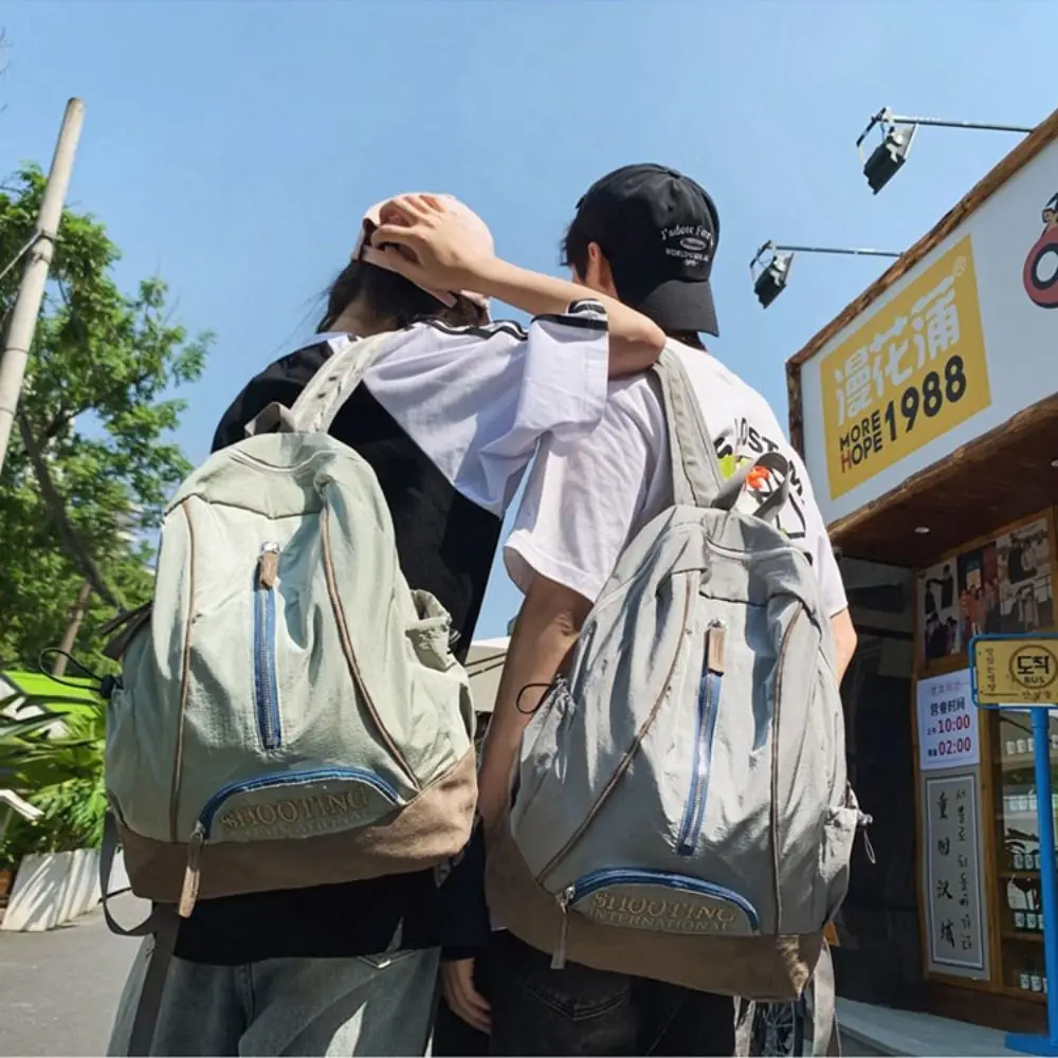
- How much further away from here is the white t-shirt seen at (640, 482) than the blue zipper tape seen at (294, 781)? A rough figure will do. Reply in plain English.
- Around 1 ft, I think.
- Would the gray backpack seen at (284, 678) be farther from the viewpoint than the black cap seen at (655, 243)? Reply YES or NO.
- NO
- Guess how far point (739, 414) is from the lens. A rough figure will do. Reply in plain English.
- About 6 ft.
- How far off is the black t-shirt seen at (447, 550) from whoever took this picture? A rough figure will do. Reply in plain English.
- The black t-shirt seen at (447, 550) sits about 5 ft away.
